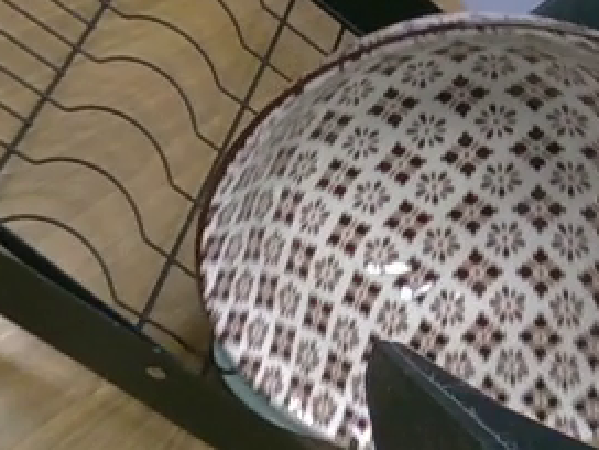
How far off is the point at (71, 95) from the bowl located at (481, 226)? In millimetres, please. approximately 264 millimetres
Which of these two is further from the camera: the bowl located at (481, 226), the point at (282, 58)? the point at (282, 58)
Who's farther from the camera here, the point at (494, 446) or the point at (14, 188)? the point at (14, 188)
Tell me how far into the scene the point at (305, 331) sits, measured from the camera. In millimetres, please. approximately 228 millimetres
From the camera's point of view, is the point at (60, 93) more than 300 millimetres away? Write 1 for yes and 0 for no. 1
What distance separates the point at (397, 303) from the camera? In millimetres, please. approximately 238 millimetres
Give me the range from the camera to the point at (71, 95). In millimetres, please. approximately 432 millimetres
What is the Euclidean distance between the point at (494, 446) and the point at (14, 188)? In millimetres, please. approximately 334 millimetres
